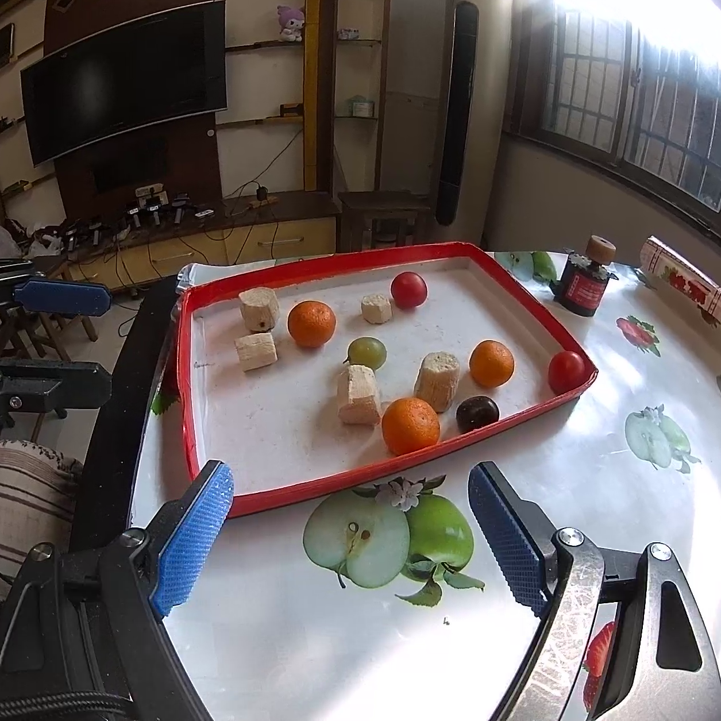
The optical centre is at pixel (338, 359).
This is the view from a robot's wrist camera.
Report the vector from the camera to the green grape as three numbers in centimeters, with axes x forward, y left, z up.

(24.9, -1.3, 1.3)

